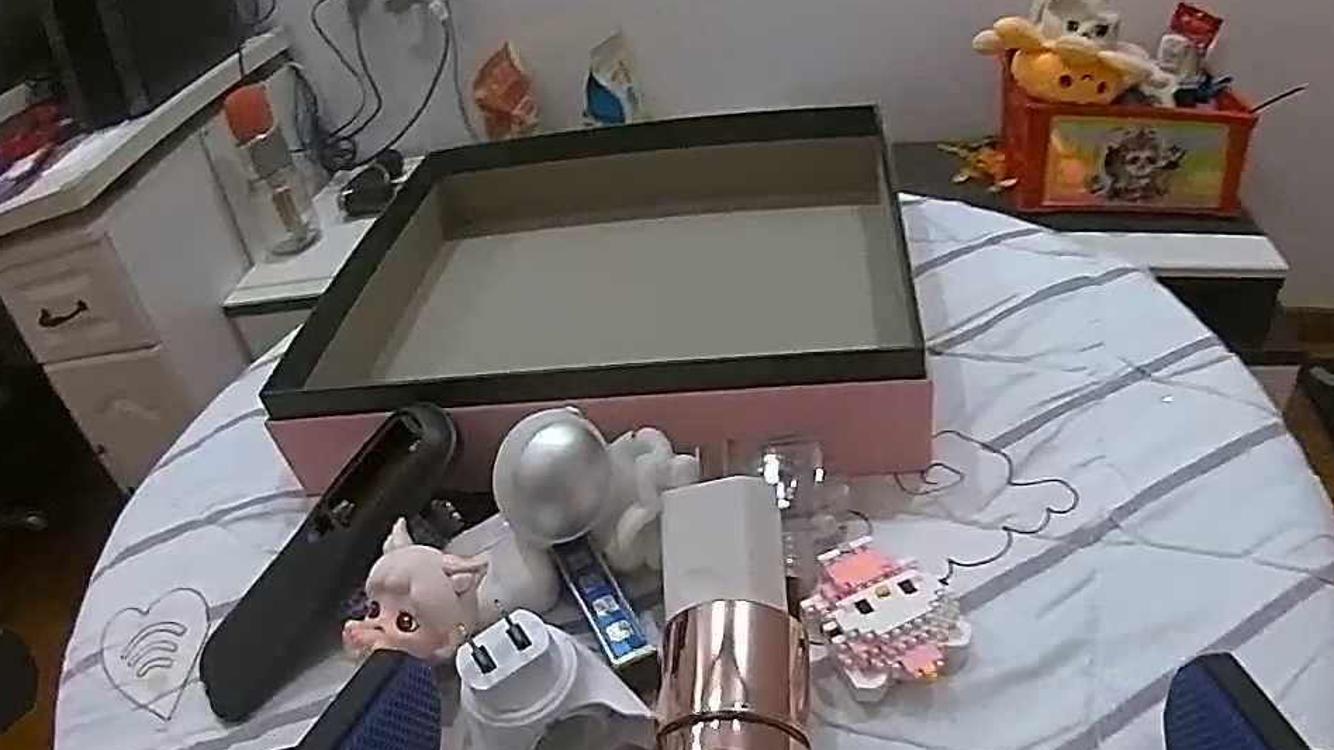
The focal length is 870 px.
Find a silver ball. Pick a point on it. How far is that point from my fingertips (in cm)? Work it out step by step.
Where the fingertips would meet: pixel (805, 655), depth ≈ 12.9 cm
Silver ball: pixel (550, 463), depth ≈ 28.9 cm
Ahead = object depth − fingertip depth = 28.9 − 12.9 = 16.0 cm
Right of the fingertips ≈ -8.6 cm
Down from the fingertips ≈ -2.0 cm
Distance = √(ahead² + right² + down²) = √(16.0² + (-8.6)² + (-2.0)²) = 18.3 cm
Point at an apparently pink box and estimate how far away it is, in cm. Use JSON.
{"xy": [708, 280], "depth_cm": 45.1}
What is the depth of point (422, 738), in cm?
10.1
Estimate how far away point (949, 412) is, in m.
0.365
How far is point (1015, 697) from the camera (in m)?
0.262
